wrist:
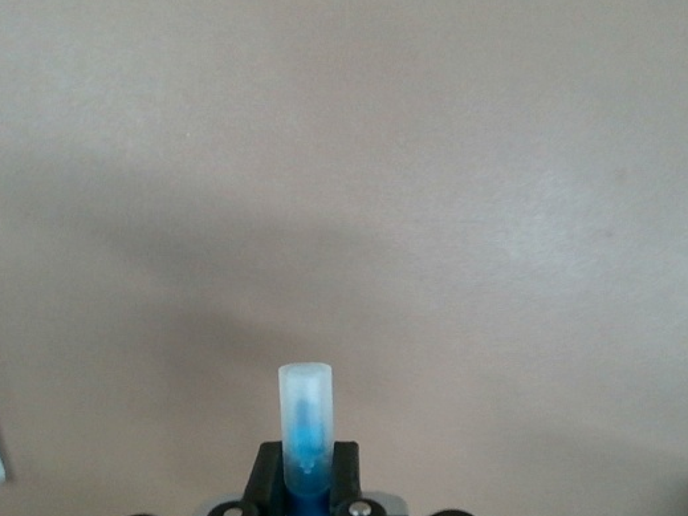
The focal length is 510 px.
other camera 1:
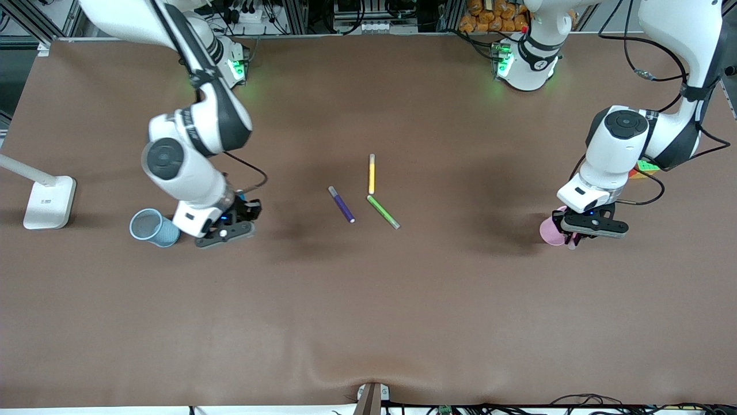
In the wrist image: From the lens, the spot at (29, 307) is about 13.0 in away.
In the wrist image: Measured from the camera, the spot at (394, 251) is 12.3 in away.
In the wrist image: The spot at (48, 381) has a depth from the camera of 13.1 in.
